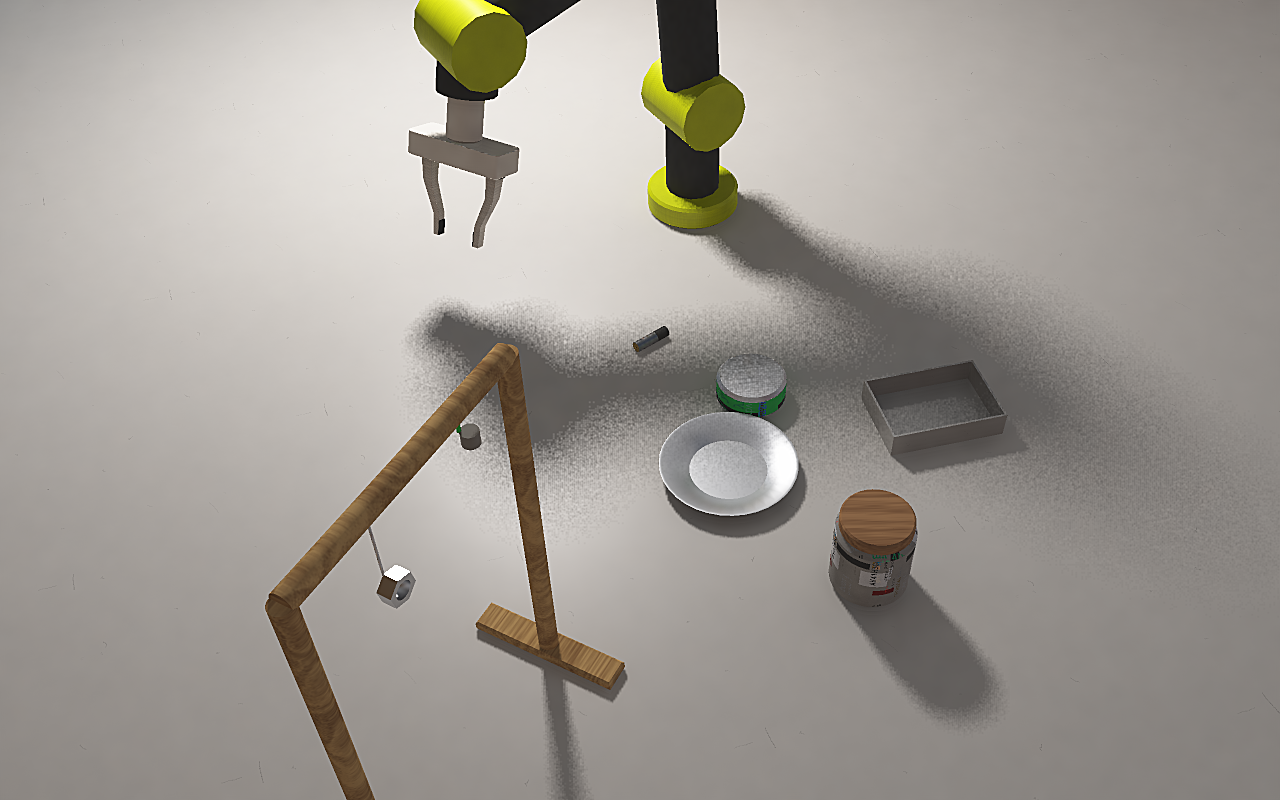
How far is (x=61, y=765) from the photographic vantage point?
1.16 m

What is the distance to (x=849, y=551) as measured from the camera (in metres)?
1.21

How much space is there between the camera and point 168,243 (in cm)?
174.4

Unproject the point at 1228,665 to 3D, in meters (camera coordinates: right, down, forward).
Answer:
(0.585, 0.264, 1.199)

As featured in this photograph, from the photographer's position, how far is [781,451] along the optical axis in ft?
4.60

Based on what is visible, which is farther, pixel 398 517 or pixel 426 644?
pixel 398 517

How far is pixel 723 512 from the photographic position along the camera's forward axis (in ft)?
4.38

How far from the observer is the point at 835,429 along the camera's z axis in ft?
4.73

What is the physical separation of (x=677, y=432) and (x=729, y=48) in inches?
36.81

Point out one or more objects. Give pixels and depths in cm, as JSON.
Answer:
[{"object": "cap", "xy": [470, 436], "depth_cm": 91.4}, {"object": "plate", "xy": [728, 463], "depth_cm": 140.4}]

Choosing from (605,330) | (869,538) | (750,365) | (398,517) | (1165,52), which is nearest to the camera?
(869,538)

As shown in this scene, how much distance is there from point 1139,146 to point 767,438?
0.86m

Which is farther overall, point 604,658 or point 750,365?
point 750,365

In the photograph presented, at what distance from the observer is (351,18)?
7.249ft

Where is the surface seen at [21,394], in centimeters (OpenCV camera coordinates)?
(-78.4, -0.7, 152.9)

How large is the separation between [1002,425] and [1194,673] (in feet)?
1.15

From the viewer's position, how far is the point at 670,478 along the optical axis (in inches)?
54.18

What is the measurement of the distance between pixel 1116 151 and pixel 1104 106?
0.420 ft
